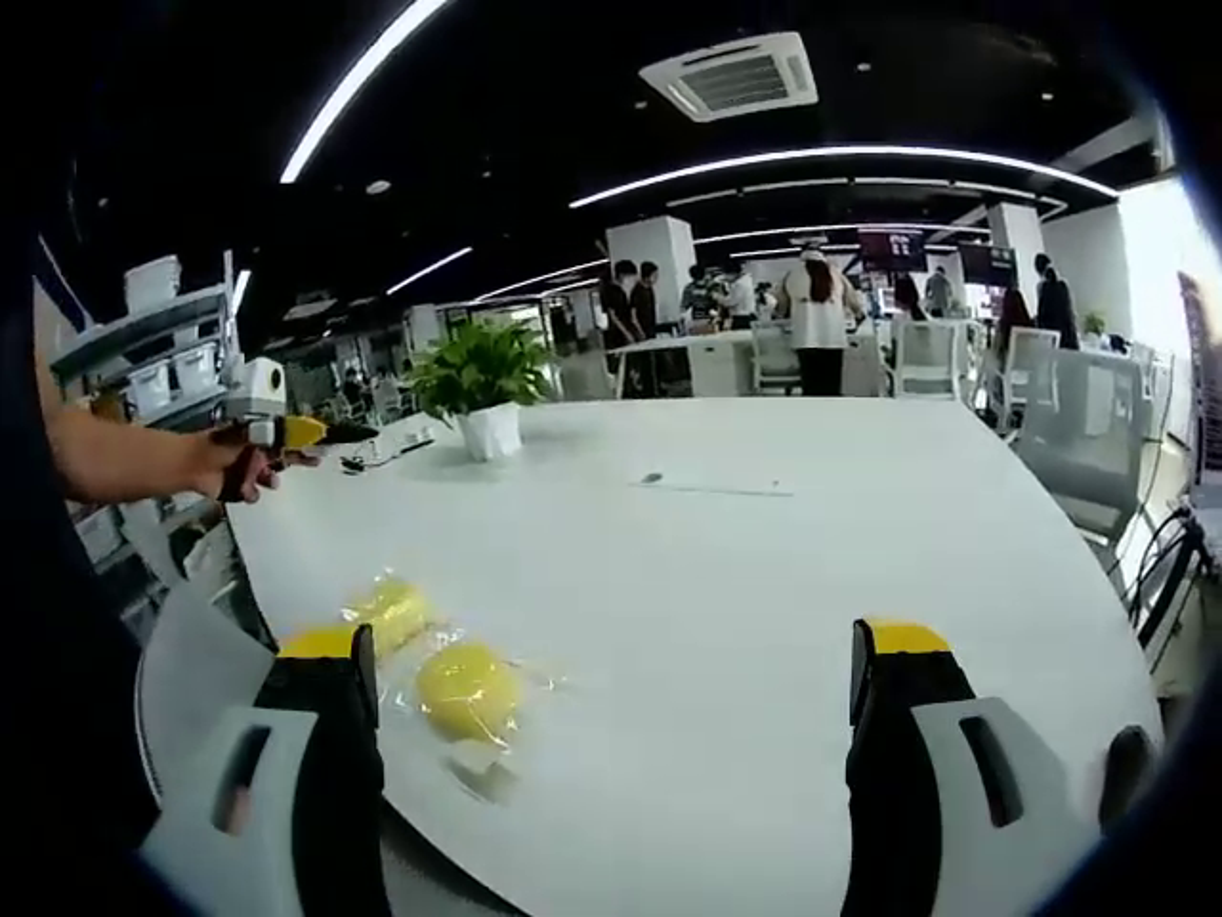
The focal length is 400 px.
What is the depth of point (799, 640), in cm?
29.4
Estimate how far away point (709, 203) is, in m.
5.041
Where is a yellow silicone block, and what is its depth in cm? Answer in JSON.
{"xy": [468, 688], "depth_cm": 25.6}
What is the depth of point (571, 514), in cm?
60.7
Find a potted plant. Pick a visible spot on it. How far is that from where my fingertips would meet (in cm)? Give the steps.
Where the fingertips would meet: at (647, 615), depth ≈ 12.8 cm
Potted plant: at (485, 371), depth ≈ 85.3 cm
Ahead = object depth - fingertip depth = 85.3 - 12.8 = 72.5 cm
Right of the fingertips ≈ -29.7 cm
Down from the fingertips ≈ -23.2 cm
Total distance = sqrt(ahead^2 + right^2 + down^2) = sqrt(72.5^2 + (-29.7)^2 + (-23.2)^2) = 81.7 cm
